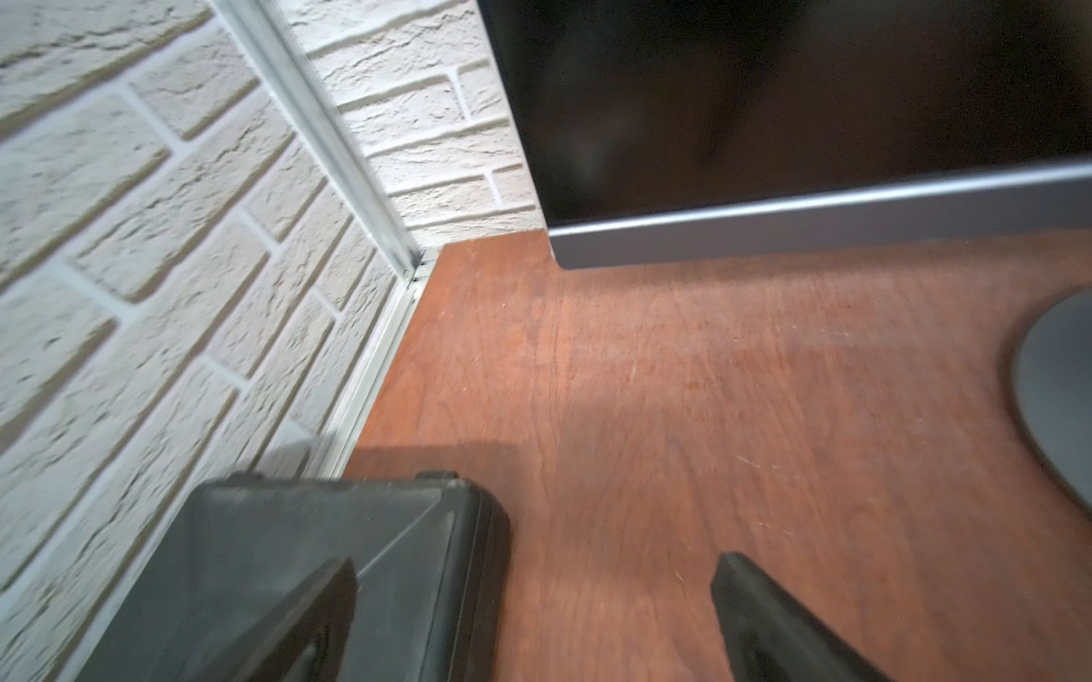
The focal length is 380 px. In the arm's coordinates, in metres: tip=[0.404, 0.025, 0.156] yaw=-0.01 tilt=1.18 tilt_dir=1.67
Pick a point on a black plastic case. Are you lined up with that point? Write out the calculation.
Black plastic case: pixel (422, 533)
Spot straight below the gripper: (609, 626)
Error right in the picture ≈ -0.084 m
Error up in the picture ≈ 0.034 m
Picture right, in the arm's axes = (cos(yaw), sin(yaw)) = (cos(-0.01), sin(-0.01)) = (1.000, -0.010)
Picture up, in the arm's axes = (-sin(yaw), cos(yaw)) = (0.010, 1.000)
Move = error right × picture right + error up × picture up = -0.084 × (1.000, -0.010) + 0.034 × (0.010, 1.000) = (-0.084, 0.035) m
Goal = tip + move = (0.404, 0.025) + (-0.084, 0.035) = (0.320, 0.060) m
Length of the move = √((-0.084)² + 0.035²) = 0.091 m
Lined up (within 0.02 m)? 0.091 ≥ 0.02, so no
